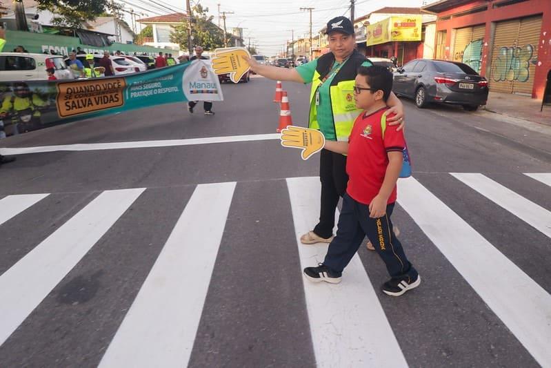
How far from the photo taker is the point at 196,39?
58562mm

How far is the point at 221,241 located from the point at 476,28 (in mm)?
20673

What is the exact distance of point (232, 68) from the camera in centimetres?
360

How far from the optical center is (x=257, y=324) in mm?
2682

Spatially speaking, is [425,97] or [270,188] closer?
[270,188]

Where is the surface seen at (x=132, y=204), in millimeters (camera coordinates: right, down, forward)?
(-1670, 234, 4867)

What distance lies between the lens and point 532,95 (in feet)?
51.0

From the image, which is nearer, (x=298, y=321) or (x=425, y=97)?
(x=298, y=321)

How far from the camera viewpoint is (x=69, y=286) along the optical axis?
3.16 metres

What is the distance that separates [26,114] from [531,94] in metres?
16.8

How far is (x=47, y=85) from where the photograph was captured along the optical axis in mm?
8039

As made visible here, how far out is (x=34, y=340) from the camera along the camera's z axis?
101 inches

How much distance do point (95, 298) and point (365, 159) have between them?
2.14 meters

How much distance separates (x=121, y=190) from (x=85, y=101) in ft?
15.0

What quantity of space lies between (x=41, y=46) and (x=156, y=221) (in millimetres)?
23405

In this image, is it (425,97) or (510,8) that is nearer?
(425,97)

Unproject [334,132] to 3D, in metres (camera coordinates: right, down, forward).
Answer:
(0.45, -0.39, 3.17)

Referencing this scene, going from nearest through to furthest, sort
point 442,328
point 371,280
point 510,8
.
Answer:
point 442,328
point 371,280
point 510,8

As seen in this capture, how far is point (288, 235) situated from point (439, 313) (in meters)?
1.59

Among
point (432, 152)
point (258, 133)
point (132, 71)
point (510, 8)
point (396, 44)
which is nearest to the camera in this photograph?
point (432, 152)

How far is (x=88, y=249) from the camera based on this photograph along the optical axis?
3.77 m

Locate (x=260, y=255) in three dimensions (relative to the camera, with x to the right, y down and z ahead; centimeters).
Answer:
(-13, 62, 361)

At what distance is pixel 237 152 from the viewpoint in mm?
7176
